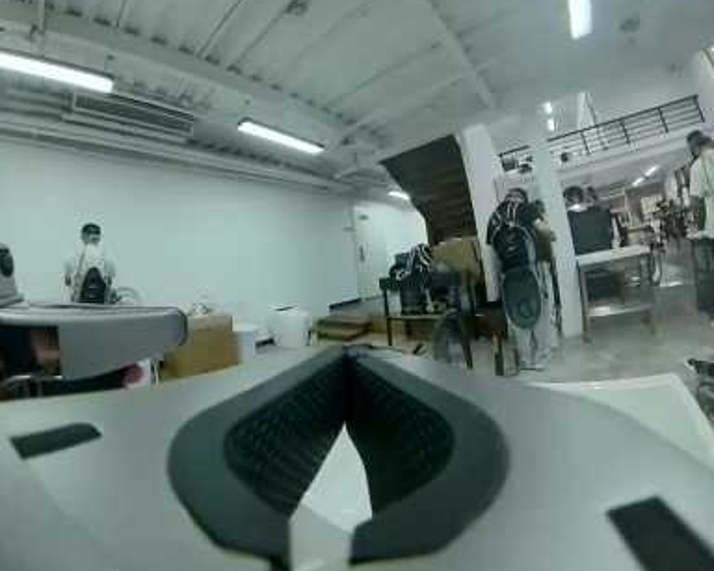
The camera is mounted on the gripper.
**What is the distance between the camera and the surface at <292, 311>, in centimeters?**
Maybe 404.3cm.

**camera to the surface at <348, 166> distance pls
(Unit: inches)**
172.4in or so.

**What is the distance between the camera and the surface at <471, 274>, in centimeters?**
That's 341.1cm.

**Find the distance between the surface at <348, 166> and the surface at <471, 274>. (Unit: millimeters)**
2619mm

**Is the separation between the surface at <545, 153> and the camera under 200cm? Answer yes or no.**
no

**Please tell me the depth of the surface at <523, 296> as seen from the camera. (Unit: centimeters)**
It's roughly 208.6cm from the lens.

